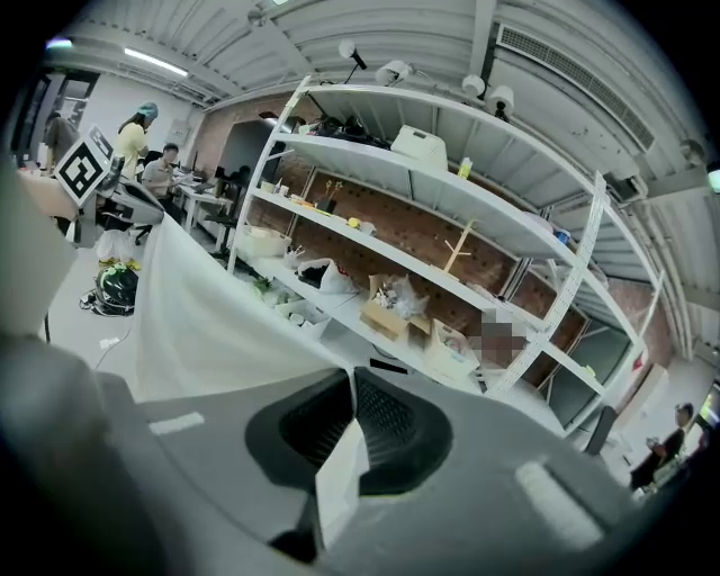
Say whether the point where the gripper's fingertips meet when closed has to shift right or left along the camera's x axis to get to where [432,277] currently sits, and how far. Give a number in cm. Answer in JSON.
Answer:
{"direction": "right", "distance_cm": 33.2}

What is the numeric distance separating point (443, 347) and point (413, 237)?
88.2 centimetres

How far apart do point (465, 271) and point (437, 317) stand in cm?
43.6

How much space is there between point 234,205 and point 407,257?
6.484ft

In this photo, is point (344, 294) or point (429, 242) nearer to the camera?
point (344, 294)

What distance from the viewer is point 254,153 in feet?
3.94

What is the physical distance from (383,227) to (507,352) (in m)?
1.54

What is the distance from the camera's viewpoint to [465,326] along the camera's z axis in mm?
1243

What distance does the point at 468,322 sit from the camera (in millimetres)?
1230

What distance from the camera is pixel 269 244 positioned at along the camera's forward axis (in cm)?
107.3

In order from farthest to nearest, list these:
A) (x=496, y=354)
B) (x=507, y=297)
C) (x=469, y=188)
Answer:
(x=496, y=354)
(x=507, y=297)
(x=469, y=188)

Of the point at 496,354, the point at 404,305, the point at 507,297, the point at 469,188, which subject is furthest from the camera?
the point at 496,354

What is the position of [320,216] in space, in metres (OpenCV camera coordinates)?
(-0.191, -0.351, 0.830)

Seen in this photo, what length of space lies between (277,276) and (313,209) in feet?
1.50

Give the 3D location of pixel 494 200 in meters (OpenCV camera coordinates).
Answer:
(0.570, -0.348, 0.549)

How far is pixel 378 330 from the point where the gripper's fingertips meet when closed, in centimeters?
77.8

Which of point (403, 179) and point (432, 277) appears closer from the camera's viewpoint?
point (432, 277)

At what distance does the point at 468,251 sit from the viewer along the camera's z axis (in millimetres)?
1157

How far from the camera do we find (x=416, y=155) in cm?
64.1

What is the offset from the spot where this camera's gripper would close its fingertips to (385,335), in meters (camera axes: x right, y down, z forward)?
(0.152, 0.210, 0.738)

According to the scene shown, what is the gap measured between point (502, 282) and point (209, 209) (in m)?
3.28

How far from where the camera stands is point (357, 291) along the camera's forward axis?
124.0 cm

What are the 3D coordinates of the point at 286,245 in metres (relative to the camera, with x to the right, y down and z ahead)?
(-0.537, -0.295, 1.218)

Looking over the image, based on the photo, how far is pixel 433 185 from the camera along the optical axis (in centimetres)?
75.3

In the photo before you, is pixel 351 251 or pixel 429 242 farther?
pixel 351 251

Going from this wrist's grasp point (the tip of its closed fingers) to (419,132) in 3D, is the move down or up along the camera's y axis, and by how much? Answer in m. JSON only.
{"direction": "up", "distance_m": 0.765}

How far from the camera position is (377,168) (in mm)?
896
